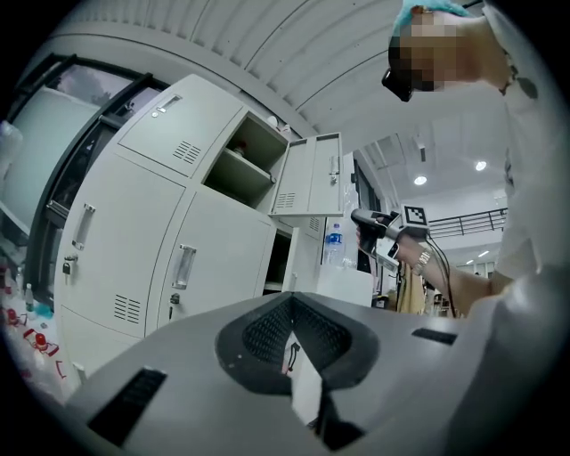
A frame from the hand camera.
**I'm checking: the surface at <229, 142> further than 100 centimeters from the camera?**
No.

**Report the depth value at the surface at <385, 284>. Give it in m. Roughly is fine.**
3.94

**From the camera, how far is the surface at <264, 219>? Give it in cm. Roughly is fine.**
46

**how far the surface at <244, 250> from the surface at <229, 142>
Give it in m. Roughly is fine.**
0.65

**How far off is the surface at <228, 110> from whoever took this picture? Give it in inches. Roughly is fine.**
16

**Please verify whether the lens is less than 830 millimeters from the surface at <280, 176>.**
Yes.

